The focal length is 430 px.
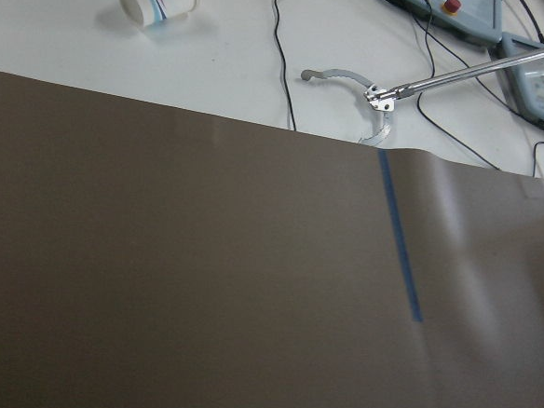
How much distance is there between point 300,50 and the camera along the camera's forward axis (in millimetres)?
600

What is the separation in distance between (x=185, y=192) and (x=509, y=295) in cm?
30.6

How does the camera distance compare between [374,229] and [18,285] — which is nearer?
[18,285]

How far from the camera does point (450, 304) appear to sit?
0.37 meters

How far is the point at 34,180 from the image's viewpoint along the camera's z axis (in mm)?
280

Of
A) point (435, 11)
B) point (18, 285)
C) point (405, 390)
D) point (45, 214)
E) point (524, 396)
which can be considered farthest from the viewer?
point (435, 11)

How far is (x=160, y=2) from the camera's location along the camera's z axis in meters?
0.47

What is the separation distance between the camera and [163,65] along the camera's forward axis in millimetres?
493

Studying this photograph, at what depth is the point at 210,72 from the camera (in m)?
0.52

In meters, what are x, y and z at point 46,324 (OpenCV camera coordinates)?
(-0.130, 0.070, 0.248)

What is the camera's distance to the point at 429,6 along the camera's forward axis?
74.9 centimetres

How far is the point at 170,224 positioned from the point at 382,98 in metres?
0.41

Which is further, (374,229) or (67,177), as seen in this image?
(374,229)

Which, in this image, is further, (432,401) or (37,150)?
(432,401)

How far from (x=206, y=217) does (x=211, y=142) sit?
0.07 metres

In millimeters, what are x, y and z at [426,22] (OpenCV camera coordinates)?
(267, -314, 752)

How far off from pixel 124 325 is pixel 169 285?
3.6 cm

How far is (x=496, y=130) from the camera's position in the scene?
0.69 metres

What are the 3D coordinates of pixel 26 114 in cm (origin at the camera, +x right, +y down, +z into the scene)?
(-17.2, -6.3, 29.9)

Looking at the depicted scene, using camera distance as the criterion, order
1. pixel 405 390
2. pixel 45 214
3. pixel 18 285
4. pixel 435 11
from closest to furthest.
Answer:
1. pixel 18 285
2. pixel 45 214
3. pixel 405 390
4. pixel 435 11

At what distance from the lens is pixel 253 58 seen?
558 mm

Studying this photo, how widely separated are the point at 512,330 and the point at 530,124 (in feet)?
1.54

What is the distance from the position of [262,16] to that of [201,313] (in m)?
0.47
